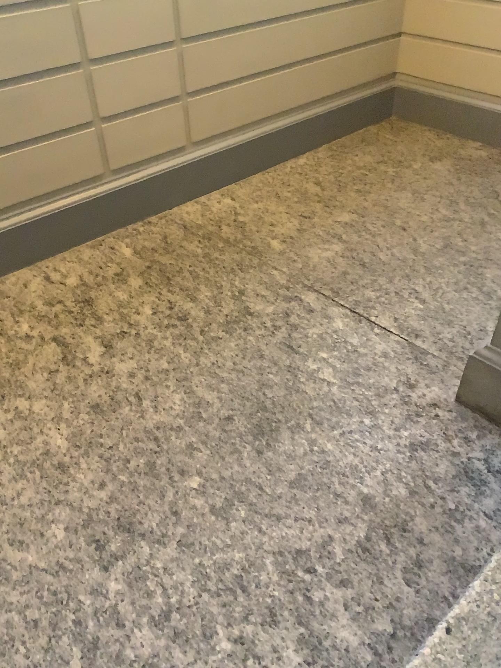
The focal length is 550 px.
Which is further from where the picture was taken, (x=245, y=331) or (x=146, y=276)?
(x=146, y=276)

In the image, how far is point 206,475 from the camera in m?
2.01

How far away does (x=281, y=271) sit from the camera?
3.05 meters

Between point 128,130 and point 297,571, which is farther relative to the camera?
point 128,130

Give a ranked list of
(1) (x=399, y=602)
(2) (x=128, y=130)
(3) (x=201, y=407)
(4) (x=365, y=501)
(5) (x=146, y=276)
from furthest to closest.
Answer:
(2) (x=128, y=130)
(5) (x=146, y=276)
(3) (x=201, y=407)
(4) (x=365, y=501)
(1) (x=399, y=602)

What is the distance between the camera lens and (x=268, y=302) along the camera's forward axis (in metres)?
2.82

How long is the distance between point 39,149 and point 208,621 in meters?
2.42

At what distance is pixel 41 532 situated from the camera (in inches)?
72.8

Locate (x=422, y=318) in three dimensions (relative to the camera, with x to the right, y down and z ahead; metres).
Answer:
(0.84, -0.04, 2.68)

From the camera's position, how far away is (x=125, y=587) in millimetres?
1697

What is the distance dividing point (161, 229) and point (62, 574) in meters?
2.18

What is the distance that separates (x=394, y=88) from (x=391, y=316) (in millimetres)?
2832

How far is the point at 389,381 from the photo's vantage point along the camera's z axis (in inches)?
92.7

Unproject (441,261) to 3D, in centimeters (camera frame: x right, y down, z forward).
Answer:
(106, -36, 307)

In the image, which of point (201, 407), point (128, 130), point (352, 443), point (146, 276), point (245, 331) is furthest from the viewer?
point (128, 130)

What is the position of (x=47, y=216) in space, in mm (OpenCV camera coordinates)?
(-1124, -612, 3078)

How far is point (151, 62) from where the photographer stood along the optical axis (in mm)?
3143

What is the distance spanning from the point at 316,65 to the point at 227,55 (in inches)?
33.6

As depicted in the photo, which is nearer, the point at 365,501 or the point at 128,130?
the point at 365,501

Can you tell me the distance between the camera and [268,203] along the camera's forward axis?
3.67 metres

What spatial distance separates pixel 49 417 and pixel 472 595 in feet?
5.38

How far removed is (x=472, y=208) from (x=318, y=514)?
8.10ft

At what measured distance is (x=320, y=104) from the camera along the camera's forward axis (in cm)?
422
